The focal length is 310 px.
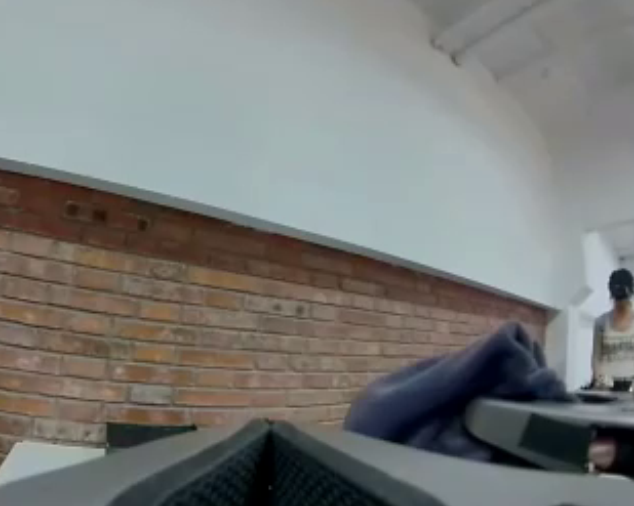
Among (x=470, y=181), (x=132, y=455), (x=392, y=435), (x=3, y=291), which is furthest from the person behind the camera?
(x=470, y=181)

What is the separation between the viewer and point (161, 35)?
73.5 cm

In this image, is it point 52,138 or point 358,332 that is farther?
point 358,332

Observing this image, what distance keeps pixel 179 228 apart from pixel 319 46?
883mm

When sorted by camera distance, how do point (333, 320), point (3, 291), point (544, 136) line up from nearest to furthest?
1. point (3, 291)
2. point (333, 320)
3. point (544, 136)

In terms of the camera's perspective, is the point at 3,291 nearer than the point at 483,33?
Yes

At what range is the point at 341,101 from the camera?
1101 mm

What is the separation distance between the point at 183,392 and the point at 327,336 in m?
0.516

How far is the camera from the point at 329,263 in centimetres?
112.0

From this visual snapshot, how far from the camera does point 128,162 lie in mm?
647

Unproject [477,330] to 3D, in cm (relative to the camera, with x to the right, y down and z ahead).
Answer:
(91.2, 42.8, 166.3)

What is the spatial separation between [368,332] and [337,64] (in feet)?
3.465

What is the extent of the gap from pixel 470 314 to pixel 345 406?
38.06 inches

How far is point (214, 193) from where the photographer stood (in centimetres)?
76.6

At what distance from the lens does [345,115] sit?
1100mm

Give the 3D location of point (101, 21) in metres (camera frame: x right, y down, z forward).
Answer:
(-0.579, -0.676, 0.634)

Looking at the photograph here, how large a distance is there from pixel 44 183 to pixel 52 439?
0.689 m

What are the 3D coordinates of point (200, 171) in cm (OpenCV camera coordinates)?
(-29.8, -21.7, 75.1)

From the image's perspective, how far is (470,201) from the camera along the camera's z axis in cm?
154.0

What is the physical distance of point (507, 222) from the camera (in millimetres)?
1795

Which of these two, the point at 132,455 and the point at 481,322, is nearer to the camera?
the point at 132,455

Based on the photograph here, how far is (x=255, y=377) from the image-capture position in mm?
891

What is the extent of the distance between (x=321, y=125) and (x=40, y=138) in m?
0.829
